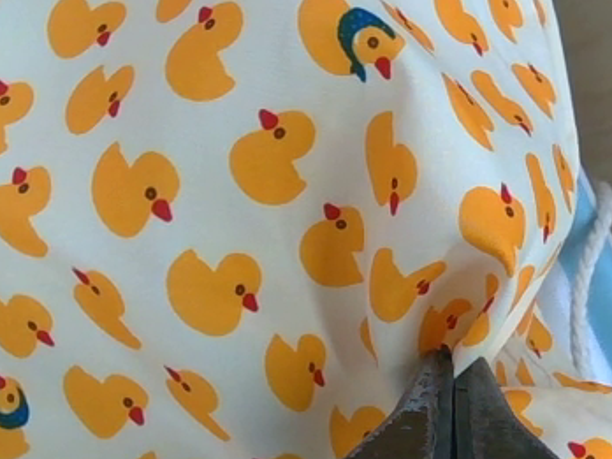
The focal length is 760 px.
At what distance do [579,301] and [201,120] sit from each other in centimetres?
13.9

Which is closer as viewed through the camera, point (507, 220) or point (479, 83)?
point (507, 220)

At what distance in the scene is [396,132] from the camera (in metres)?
0.153

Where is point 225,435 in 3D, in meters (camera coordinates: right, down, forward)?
(-0.018, 0.049, 0.186)

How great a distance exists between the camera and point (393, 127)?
6.07 inches

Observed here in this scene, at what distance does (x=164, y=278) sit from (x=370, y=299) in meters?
0.053

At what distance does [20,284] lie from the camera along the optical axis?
0.207 metres

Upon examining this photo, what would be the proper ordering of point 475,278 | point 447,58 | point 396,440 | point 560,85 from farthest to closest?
point 560,85
point 447,58
point 475,278
point 396,440

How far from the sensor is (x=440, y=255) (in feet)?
0.476

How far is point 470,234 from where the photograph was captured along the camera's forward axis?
0.470 feet

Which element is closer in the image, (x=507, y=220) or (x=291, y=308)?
(x=507, y=220)

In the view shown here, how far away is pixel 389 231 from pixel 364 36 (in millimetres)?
42

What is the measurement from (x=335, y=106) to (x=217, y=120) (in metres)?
0.029

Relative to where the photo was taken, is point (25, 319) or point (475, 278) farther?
point (25, 319)

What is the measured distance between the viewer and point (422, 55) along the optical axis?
0.520 ft

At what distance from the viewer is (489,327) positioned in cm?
14.5

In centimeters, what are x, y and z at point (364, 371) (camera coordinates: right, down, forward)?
(1.3, 3.0, 16.2)

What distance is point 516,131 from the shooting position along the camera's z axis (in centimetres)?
16.7

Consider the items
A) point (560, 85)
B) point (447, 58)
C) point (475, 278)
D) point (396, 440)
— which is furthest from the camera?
point (560, 85)

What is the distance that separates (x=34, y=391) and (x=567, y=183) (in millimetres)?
145

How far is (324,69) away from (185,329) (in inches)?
2.64

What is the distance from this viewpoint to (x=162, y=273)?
0.603 feet

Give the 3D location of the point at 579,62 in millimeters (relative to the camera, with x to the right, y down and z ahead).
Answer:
(101, -63, 273)
